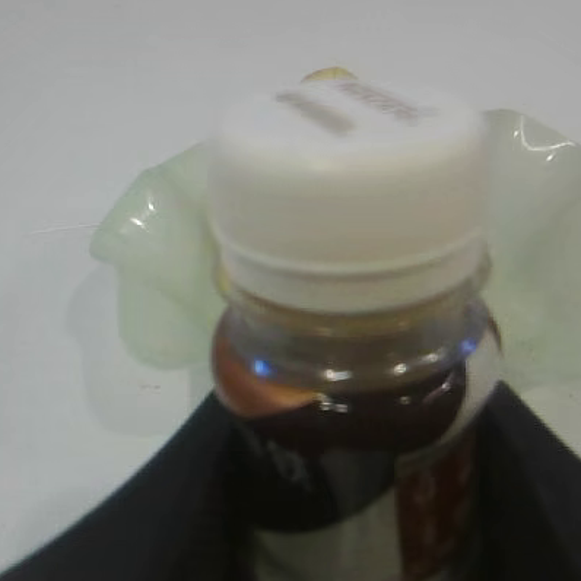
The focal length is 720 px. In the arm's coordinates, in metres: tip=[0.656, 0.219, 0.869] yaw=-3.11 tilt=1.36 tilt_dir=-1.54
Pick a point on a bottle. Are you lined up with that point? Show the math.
Bottle: at (348, 340)
Where the gripper would land if lowered straight down: below the picture
Gap right in the picture ≈ -0.001 m
Gap up in the picture ≈ -0.015 m (as if seen from straight overhead; perspective puts the point's pixel above the landing spot)
Picture right, in the arm's axes = (cos(yaw), sin(yaw)) = (cos(-3.11), sin(-3.11)) = (-1.000, -0.032)
Picture up, in the arm's axes = (-sin(yaw), cos(yaw)) = (0.032, -1.000)
Move = gap right × picture right + gap up × picture up = -0.001 × (-1.000, -0.032) + (-0.015) × (0.032, -1.000) = (0.001, 0.015) m
New position = tip + move = (0.656, 0.219) + (0.001, 0.015) = (0.657, 0.234) m
Distance to move = √(0.001² + 0.015²) = 0.015 m
Lined up (within 0.02 m)? 0.015 < 0.02, so yes
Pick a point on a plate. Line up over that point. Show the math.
Plate: at (567, 282)
Where the gripper would land if lowered straight down: below the picture
Gap right in the picture ≈ 0.086 m
Gap up in the picture ≈ 0.156 m
Picture right, in the arm's axes = (cos(yaw), sin(yaw)) = (cos(-3.11), sin(-3.11)) = (-1.000, -0.032)
Picture up, in the arm's axes = (-sin(yaw), cos(yaw)) = (0.032, -1.000)
Move = gap right × picture right + gap up × picture up = 0.086 × (-1.000, -0.032) + 0.156 × (0.032, -1.000) = (-0.081, -0.159) m
New position = tip + move = (0.656, 0.219) + (-0.081, -0.159) = (0.575, 0.060) m
Distance to move = √((-0.081)² + (-0.159)²) = 0.178 m
Lined up to begin with (within 0.02 m)? 0.178 ≥ 0.02, so no
